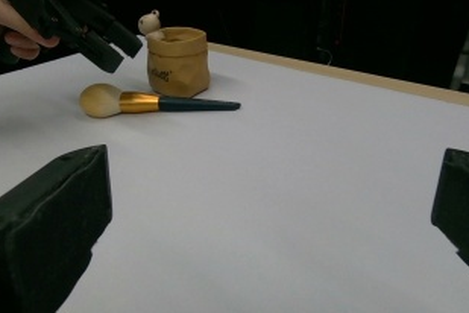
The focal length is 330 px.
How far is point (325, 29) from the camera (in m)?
1.747
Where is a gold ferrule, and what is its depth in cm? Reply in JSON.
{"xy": [137, 102], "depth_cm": 39.7}
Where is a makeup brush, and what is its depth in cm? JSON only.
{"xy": [105, 102], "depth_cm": 38.7}
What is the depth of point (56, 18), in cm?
31.0
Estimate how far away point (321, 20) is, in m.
1.737
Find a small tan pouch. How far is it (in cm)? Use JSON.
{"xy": [176, 58], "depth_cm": 40.6}
